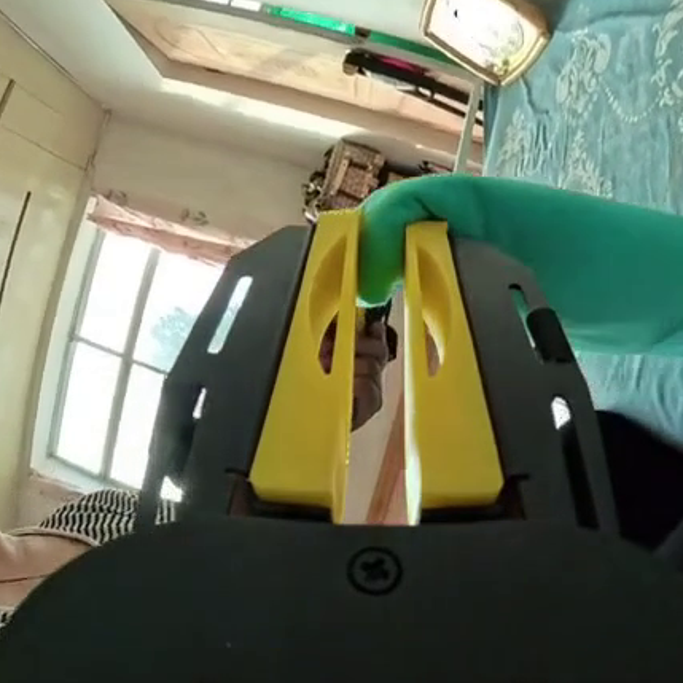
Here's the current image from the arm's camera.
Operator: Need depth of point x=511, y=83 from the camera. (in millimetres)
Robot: 1250 mm
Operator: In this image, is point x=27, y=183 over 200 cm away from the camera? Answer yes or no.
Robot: yes
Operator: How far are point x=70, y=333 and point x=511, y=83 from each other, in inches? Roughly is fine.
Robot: 176 in
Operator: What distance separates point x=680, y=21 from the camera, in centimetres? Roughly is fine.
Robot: 45 cm
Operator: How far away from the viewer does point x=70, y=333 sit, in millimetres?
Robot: 4116 mm
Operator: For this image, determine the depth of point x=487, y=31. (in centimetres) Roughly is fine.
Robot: 109 cm
